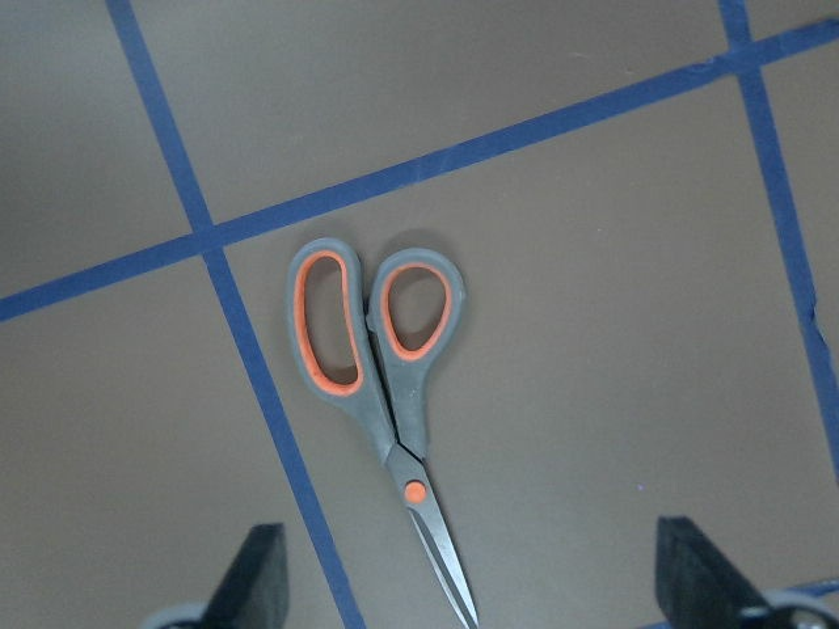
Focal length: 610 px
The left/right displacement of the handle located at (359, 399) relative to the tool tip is 0.040 m left.
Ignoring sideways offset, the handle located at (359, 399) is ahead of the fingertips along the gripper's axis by 0.107 m.
